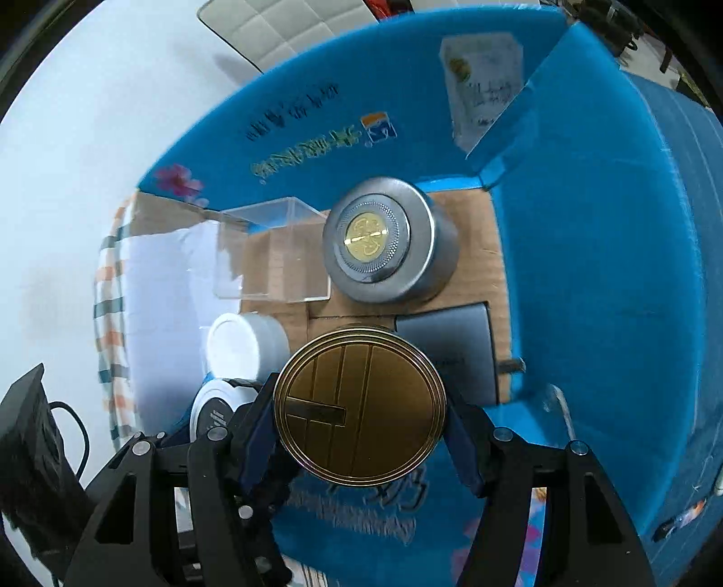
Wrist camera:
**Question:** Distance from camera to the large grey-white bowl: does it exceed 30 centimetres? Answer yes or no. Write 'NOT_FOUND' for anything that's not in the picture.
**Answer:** NOT_FOUND

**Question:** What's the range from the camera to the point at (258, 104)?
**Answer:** 10.2 centimetres

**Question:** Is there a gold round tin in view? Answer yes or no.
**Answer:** yes

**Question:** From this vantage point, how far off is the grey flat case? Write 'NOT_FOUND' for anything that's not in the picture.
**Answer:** 16.3 centimetres

